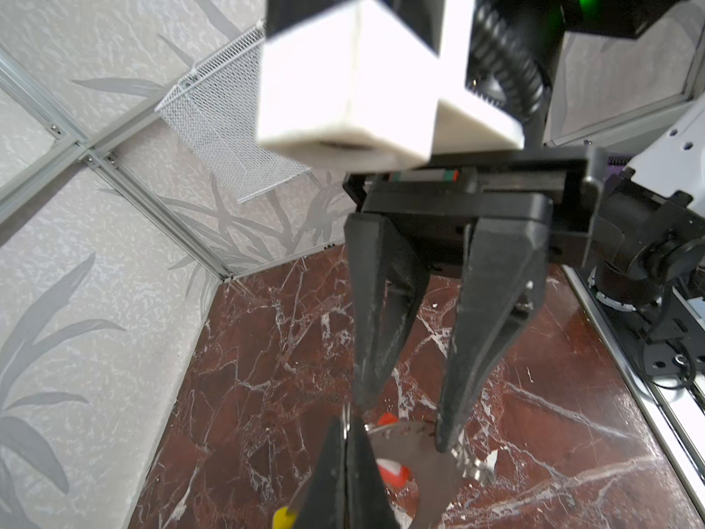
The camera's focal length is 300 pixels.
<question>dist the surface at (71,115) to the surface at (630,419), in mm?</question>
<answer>924</answer>
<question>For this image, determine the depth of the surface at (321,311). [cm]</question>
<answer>56.0</answer>
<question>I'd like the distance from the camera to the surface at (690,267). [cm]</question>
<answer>27.2</answer>
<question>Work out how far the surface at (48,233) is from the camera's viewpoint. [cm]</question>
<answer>49.5</answer>
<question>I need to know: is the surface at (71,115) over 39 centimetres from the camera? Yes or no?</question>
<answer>Yes.</answer>
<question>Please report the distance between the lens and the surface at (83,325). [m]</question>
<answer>0.513</answer>
